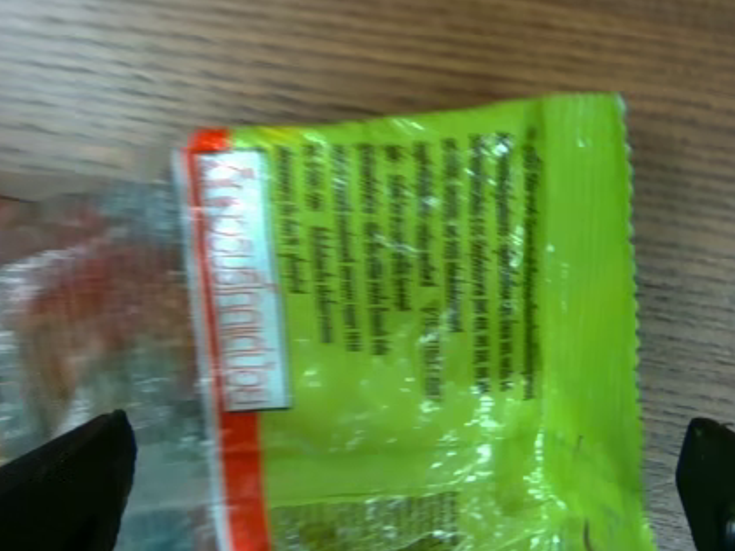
Tell the distance of the fingers tips to the snack bag at pixel (408, 249).
approximately 3.6 centimetres
